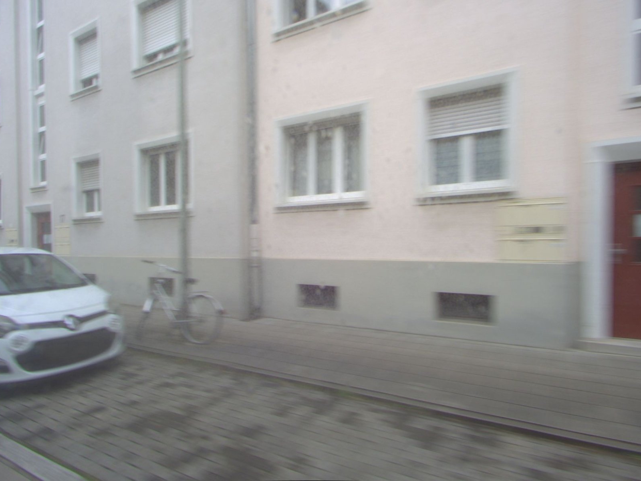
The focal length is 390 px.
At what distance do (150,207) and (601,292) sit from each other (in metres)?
8.54

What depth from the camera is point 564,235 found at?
5062mm

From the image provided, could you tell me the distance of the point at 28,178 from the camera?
1164 cm

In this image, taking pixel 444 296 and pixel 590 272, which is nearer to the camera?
pixel 590 272

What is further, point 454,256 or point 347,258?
point 347,258

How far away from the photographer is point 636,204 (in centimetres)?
497

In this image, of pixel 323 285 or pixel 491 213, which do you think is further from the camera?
pixel 323 285

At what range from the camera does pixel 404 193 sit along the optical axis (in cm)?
611

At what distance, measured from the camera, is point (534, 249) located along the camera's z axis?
521cm

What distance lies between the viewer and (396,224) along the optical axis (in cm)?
617

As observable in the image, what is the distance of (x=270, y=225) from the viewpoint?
7.41 m

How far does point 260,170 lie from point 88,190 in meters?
5.72

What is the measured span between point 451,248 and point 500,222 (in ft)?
2.40

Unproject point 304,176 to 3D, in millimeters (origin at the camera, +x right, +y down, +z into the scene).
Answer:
(-316, -1187, 7642)

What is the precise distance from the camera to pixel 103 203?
370 inches

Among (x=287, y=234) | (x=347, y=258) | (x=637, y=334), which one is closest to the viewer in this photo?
(x=637, y=334)

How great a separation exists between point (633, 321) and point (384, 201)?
3506 millimetres

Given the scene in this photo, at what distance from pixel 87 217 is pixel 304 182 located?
5.95m

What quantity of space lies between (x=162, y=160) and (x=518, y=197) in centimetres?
850

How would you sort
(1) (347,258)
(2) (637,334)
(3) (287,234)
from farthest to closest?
(3) (287,234)
(1) (347,258)
(2) (637,334)

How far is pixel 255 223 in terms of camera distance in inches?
291

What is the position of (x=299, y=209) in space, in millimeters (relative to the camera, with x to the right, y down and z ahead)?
(-388, -528, 7058)

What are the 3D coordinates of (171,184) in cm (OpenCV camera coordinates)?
(-341, -122, 895)
